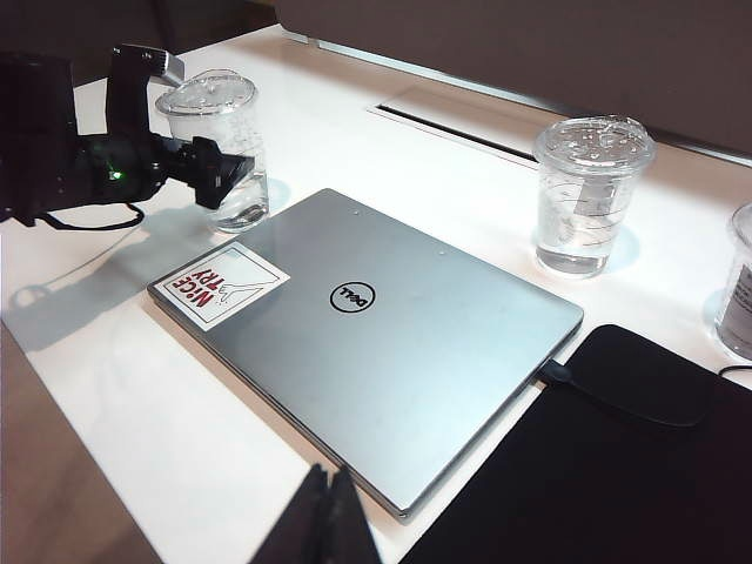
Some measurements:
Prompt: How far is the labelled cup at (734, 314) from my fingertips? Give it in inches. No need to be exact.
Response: approx 16 inches

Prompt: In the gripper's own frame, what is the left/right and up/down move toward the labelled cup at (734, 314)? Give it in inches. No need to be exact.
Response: It's 11 inches right and 6 inches down.

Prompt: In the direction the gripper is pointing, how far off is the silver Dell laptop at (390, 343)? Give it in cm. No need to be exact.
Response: Looks like 27 centimeters.

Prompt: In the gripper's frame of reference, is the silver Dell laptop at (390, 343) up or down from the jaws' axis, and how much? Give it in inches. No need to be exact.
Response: Move the gripper 7 inches down.

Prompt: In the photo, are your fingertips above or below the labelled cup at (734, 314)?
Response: The fingertips appear below the labelled cup at (734, 314) in the photo.

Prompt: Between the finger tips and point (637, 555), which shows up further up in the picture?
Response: The finger tips are further up in the picture.

